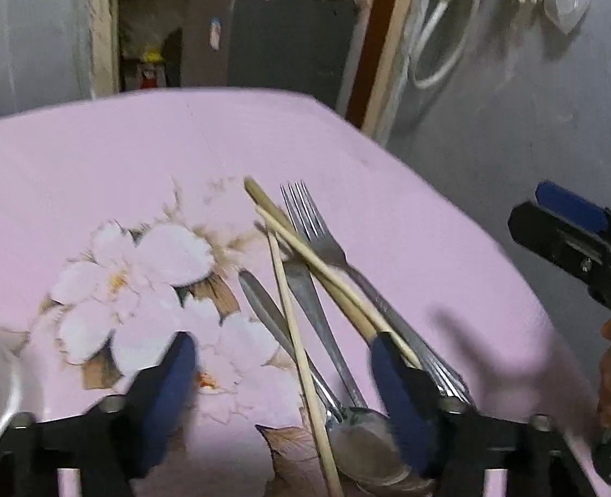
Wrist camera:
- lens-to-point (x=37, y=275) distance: 15.0cm.
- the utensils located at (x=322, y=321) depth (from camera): 17.8cm.
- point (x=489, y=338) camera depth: 18.8cm.
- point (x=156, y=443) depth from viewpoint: 7.1cm.
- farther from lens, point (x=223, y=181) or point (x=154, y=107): Point (x=154, y=107).
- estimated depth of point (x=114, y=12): 42.1cm.
